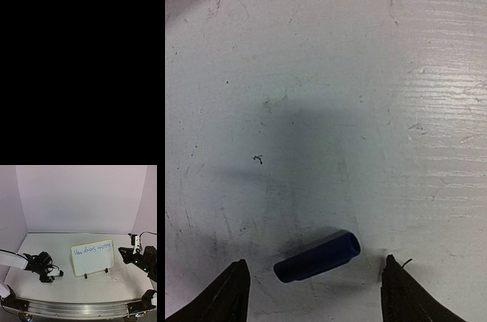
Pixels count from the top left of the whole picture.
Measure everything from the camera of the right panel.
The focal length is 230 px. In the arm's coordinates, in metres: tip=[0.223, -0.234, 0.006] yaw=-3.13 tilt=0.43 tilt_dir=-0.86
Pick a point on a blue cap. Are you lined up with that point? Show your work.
Blue cap: at (317, 256)
Spot straight below the gripper: (319, 269)
Offset right in the picture ≈ -0.001 m
Offset up in the picture ≈ 0.007 m
Picture right, in the arm's axes = (cos(yaw), sin(yaw)) = (cos(-3.13), sin(-3.13)) = (-1.000, -0.012)
Picture up, in the arm's axes = (-sin(yaw), cos(yaw)) = (0.012, -1.000)
Move = offset right * picture right + offset up * picture up = -0.001 * (-1.000, -0.012) + 0.007 * (0.012, -1.000) = (0.001, -0.007) m
Target = tip + move = (0.223, -0.234) + (0.001, -0.007) = (0.224, -0.241) m
Distance to move = sqrt(0.001^2 + (-0.007)^2) = 0.007 m
Lined up (within 0.02 m)? 0.007 < 0.02, so yes
